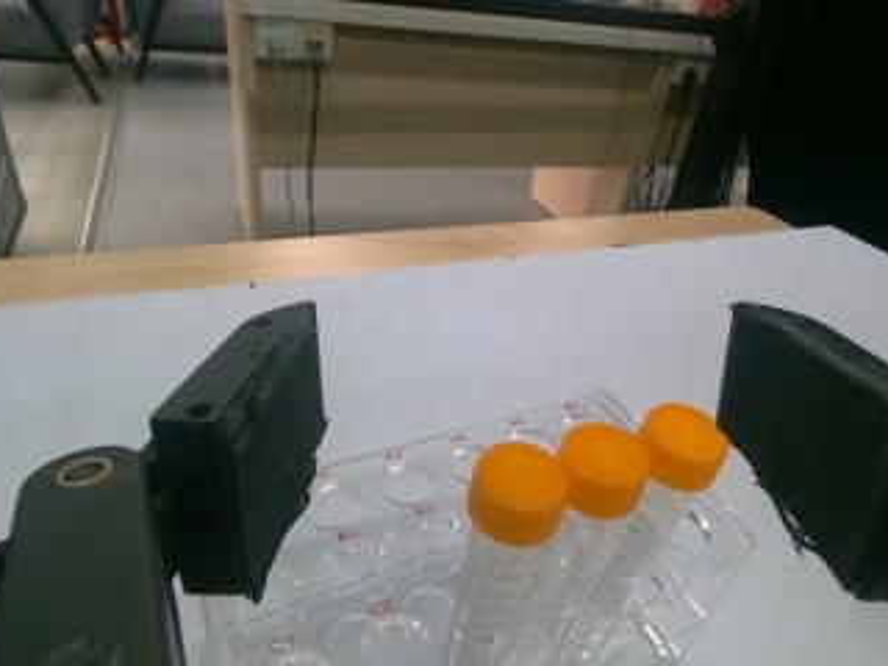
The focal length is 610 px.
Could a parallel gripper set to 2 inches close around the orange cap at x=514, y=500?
Yep
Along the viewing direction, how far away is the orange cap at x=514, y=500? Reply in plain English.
The orange cap at x=514, y=500 is at a depth of 4.8 inches.
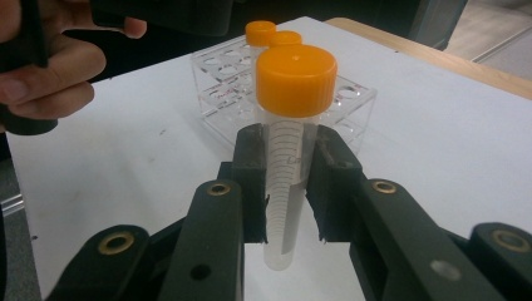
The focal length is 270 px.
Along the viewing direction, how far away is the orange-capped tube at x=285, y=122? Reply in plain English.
The orange-capped tube at x=285, y=122 is at a depth of 2.7 inches.
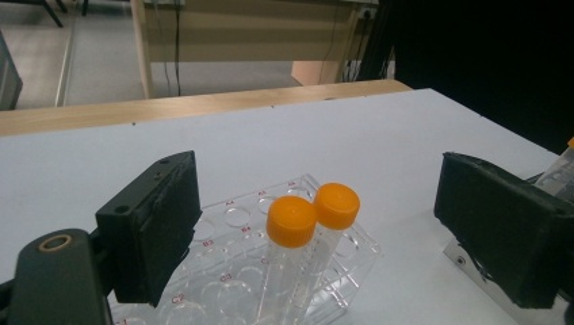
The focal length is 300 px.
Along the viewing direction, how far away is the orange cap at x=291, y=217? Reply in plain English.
The orange cap at x=291, y=217 is at a depth of 4.8 inches.
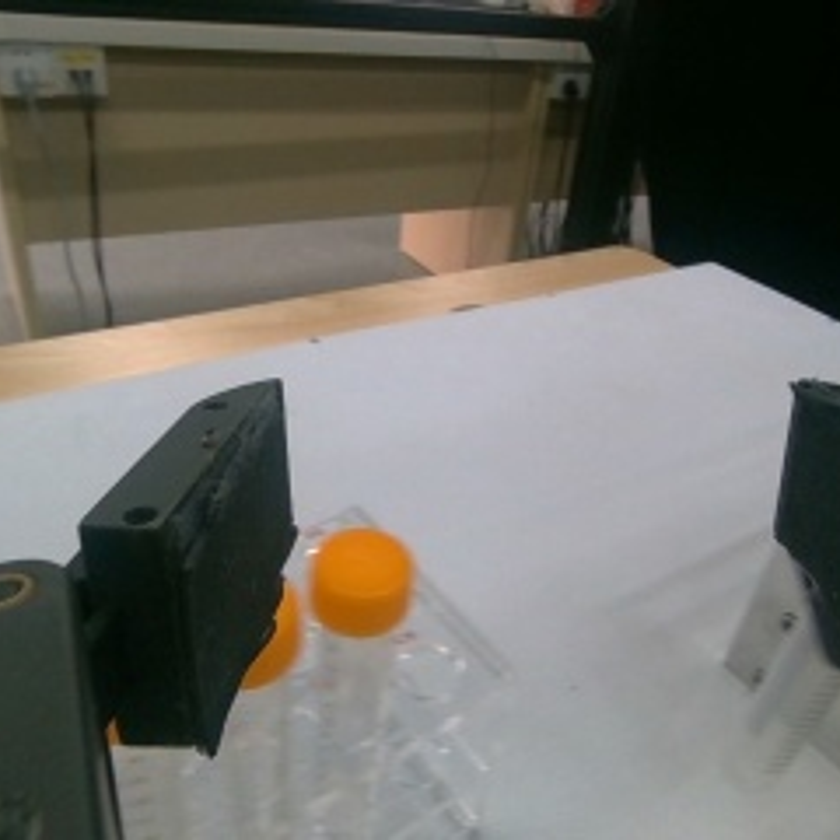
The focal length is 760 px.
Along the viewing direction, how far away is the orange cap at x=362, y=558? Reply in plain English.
The orange cap at x=362, y=558 is at a depth of 6.0 inches.
